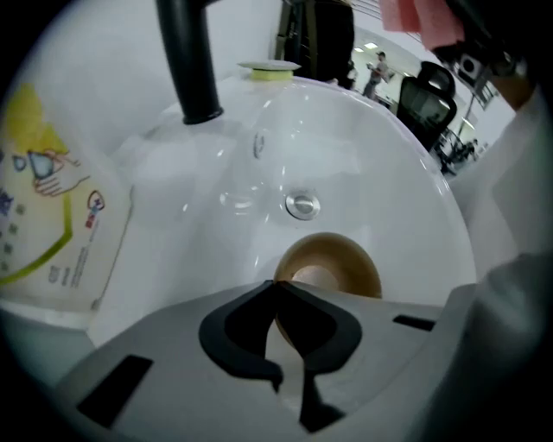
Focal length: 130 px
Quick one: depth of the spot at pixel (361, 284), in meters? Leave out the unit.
0.121

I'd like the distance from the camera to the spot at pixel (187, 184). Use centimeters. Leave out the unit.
7.5

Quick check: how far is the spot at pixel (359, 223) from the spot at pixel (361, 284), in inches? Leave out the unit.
4.8

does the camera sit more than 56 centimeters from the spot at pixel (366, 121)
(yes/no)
no

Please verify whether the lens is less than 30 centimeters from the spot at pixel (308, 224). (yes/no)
yes

